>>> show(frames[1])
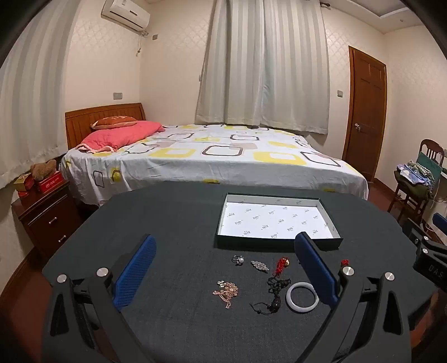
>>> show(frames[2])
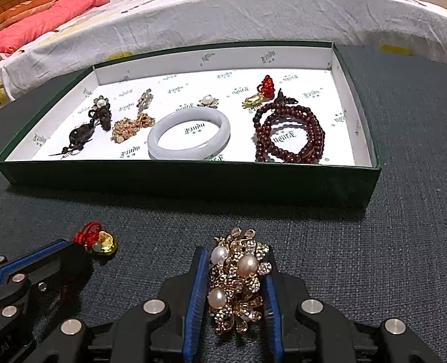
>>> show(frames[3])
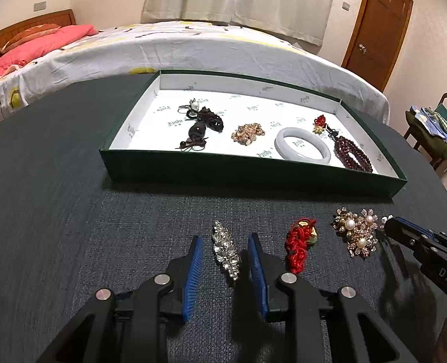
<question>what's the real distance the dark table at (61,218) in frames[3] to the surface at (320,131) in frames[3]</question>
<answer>~32.0 centimeters.</answer>
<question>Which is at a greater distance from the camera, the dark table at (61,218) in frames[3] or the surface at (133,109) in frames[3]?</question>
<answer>The surface at (133,109) in frames[3].</answer>
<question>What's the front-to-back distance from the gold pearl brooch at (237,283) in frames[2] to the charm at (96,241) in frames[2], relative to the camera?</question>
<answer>~5.2 centimeters.</answer>
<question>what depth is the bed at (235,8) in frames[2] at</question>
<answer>~44.0 centimeters.</answer>
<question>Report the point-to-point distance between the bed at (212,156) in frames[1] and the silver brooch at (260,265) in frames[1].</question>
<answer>~60.6 centimeters.</answer>
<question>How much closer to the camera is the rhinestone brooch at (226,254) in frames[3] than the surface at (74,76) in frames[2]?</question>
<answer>38.8 centimeters.</answer>
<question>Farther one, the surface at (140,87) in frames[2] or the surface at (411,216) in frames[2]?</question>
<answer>The surface at (140,87) in frames[2].</answer>
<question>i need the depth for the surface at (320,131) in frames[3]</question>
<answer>~25.6 centimeters.</answer>
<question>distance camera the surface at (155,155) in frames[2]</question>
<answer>~20.7 centimeters.</answer>
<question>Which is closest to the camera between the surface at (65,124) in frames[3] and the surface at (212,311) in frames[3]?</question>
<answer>The surface at (212,311) in frames[3].</answer>
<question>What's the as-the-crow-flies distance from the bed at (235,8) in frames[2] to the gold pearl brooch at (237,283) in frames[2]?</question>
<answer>~49.8 centimeters.</answer>
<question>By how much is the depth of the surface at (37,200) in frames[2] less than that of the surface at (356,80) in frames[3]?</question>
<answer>25.6 centimeters.</answer>
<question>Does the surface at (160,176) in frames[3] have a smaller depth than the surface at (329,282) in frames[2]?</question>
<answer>No.</answer>
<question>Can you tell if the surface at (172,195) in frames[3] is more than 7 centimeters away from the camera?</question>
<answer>Yes.</answer>
